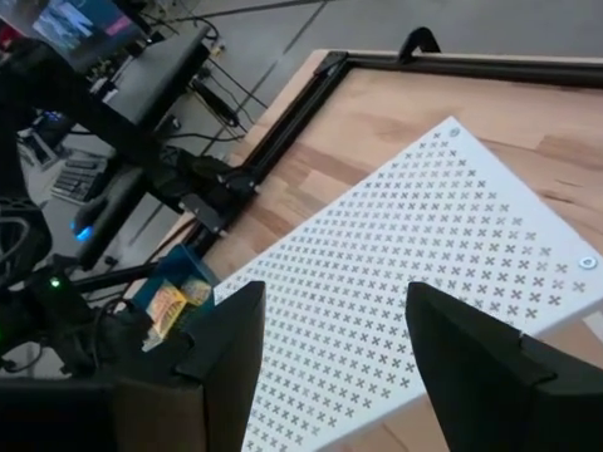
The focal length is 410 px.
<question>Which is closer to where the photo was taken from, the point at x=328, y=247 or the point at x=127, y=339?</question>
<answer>The point at x=328, y=247.</answer>
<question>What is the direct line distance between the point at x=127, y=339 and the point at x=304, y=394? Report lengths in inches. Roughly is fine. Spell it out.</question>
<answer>Ten inches.</answer>
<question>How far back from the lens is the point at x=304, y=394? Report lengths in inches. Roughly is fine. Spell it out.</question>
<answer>Thirteen inches.</answer>
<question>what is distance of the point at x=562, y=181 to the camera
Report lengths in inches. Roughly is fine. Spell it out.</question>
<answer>Eighteen inches.</answer>
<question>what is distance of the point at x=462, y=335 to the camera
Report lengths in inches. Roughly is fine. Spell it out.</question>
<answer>Three inches.</answer>
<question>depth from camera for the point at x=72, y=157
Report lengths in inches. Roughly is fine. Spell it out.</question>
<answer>Fifty-seven inches.</answer>
